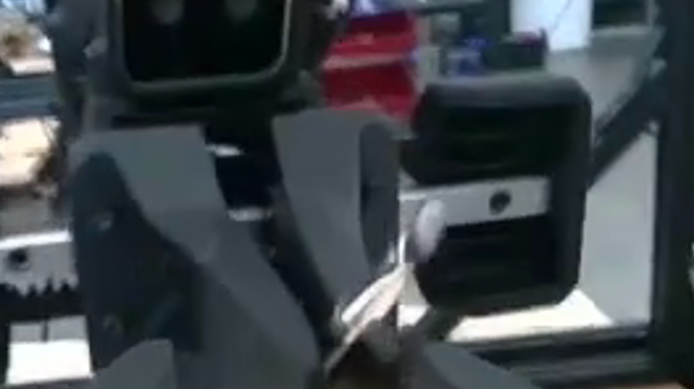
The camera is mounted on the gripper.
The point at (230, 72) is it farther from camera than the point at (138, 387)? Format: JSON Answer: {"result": true}
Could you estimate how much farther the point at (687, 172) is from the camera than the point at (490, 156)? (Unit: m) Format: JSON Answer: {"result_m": 0.391}
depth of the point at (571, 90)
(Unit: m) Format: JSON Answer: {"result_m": 0.222}
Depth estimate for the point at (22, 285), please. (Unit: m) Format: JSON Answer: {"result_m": 0.190}
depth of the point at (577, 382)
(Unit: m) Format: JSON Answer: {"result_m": 0.652}
